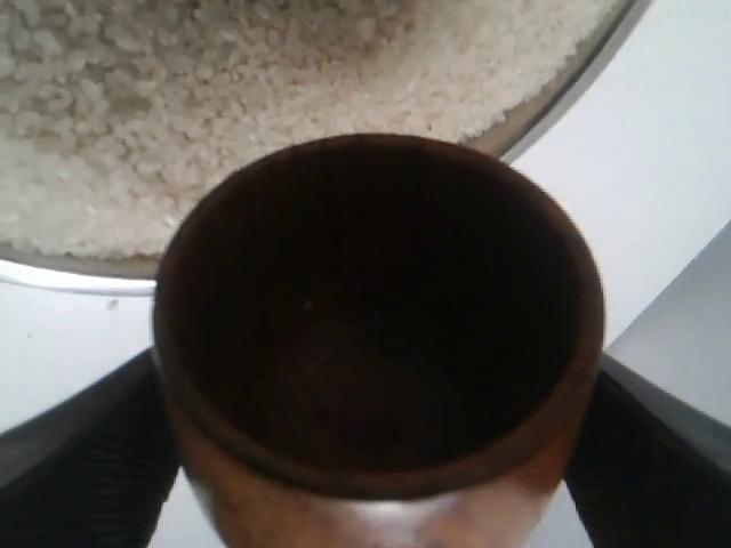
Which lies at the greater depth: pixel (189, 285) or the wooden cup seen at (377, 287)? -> The wooden cup seen at (377, 287).
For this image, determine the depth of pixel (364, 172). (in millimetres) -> 111 millimetres.
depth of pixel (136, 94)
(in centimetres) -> 12.7 centimetres.
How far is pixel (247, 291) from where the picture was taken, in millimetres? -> 114 millimetres.
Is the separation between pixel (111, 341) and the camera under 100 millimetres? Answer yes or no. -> No.
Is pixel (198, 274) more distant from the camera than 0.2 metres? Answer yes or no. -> No.
